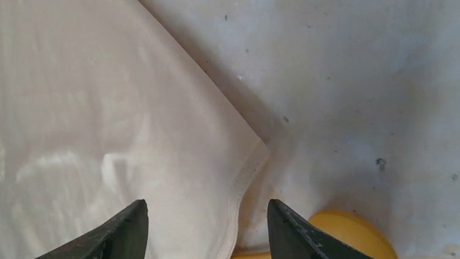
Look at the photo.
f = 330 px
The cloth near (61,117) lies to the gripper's left.
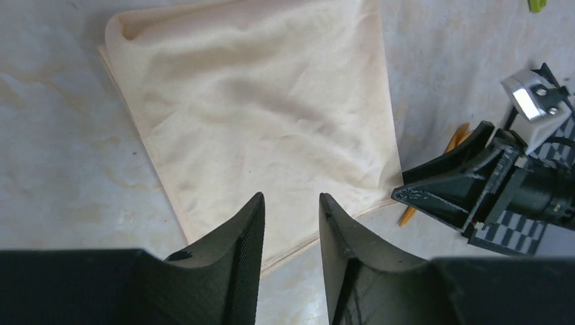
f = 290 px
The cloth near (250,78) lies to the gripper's left.
